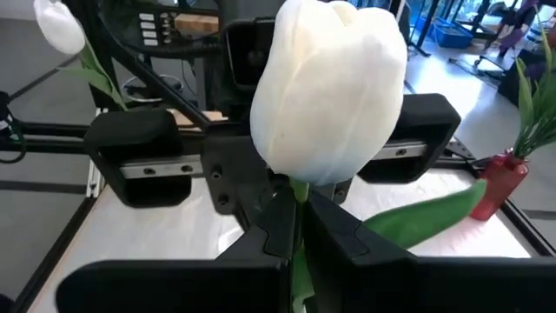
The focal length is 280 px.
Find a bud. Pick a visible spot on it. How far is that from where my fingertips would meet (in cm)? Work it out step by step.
Where the fingertips would meet: pixel (303, 202), depth ≈ 10.9 cm
Bud: pixel (330, 87), depth ≈ 7.9 cm
Forward = object depth − fingertip depth = 7.9 − 10.9 = -3.0 cm
Right of the fingertips ≈ 0.5 cm
Down from the fingertips ≈ -3.7 cm
Distance = √(forward² + right² + down²) = √((-3.0)² + 0.5² + (-3.7)²) = 4.8 cm
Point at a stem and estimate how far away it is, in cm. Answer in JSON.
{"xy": [300, 193], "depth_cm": 9.6}
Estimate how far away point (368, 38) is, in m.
0.077
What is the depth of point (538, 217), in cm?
167.6
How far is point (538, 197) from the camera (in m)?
1.822
